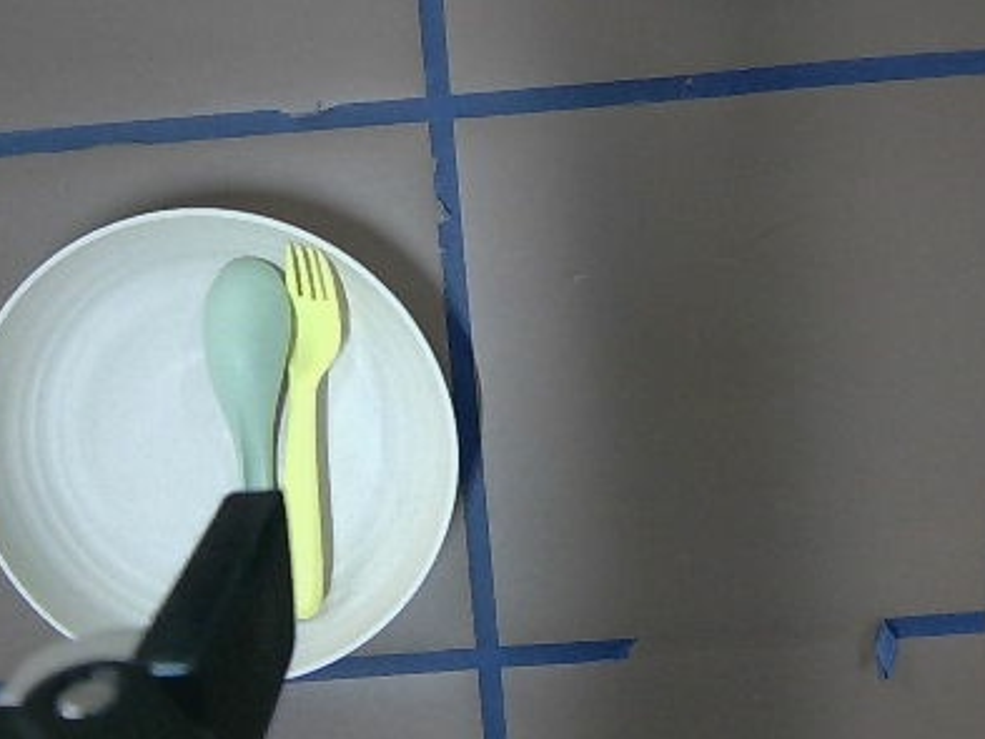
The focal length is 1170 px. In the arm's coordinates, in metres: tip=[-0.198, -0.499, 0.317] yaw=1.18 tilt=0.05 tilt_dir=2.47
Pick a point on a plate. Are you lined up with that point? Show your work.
Plate: at (83, 439)
Where the gripper would land: (590, 208)
Gap right in the image ≈ -0.215 m
Gap up in the image ≈ -0.096 m
Image right, in the arm's axes = (cos(yaw), sin(yaw)) = (cos(1.18), sin(1.18)) = (0.381, 0.925)
Image up, in the arm's axes = (-sin(yaw), cos(yaw)) = (-0.925, 0.381)
Move = gap right × image right + gap up × image up = -0.215 × (0.381, 0.925) + (-0.096) × (-0.925, 0.381) = (0.007, -0.235) m
Target = tip + move = (-0.198, -0.499) + (0.007, -0.235) = (-0.191, -0.734) m
Distance to move = √(0.007² + (-0.235)²) = 0.235 m
Lined up (within 0.02 m)? 0.235 ≥ 0.02, so no
